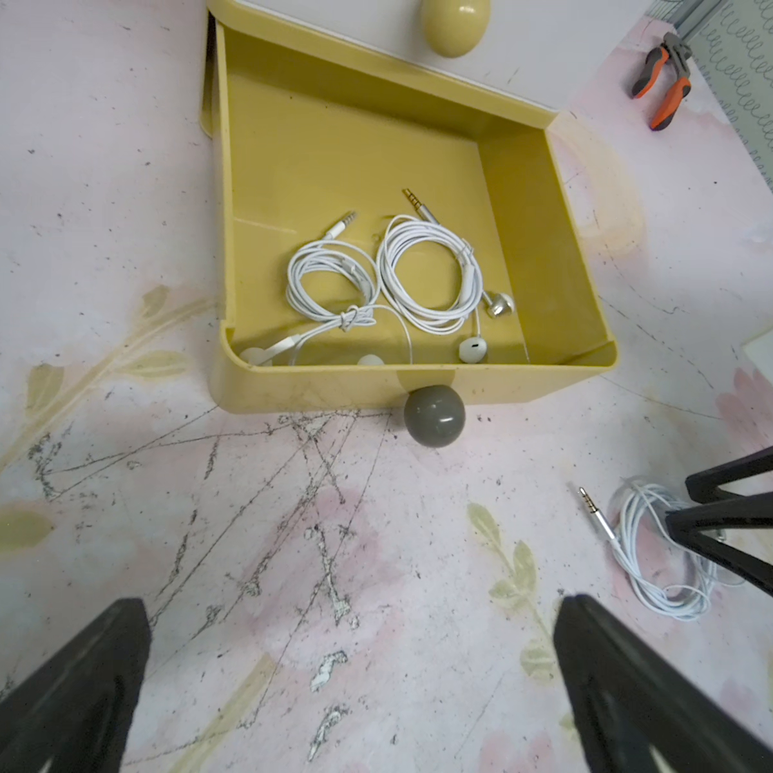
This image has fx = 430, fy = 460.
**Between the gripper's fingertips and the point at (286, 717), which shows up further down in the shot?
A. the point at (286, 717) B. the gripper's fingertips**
A.

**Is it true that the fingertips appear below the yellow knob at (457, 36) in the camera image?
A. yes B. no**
A.

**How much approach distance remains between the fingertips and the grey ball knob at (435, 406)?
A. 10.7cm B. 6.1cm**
A.

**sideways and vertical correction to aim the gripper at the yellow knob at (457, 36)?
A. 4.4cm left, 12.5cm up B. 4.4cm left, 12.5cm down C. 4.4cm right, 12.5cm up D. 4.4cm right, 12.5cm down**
C.

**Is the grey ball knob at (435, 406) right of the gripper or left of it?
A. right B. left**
A.

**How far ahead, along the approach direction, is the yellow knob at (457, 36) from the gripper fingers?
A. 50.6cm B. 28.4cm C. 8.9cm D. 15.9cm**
D.

